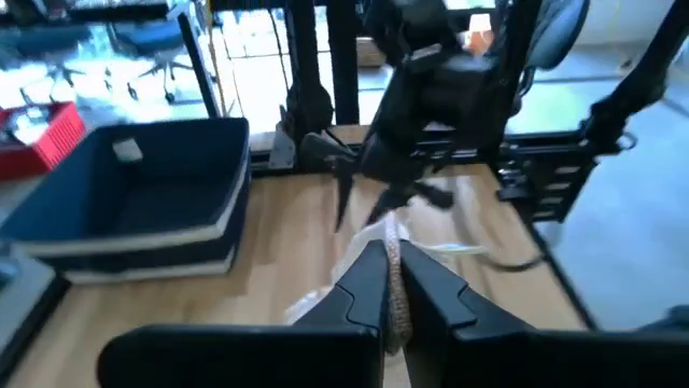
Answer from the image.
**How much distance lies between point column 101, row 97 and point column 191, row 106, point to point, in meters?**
Around 0.901 m.

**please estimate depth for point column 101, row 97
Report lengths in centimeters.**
Around 311.0 cm.

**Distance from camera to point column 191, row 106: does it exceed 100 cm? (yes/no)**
Yes.

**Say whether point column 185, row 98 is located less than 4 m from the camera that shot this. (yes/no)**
Yes.

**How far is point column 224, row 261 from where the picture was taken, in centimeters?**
Around 50.6 cm.

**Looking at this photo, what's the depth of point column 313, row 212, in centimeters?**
Around 62.2 cm.

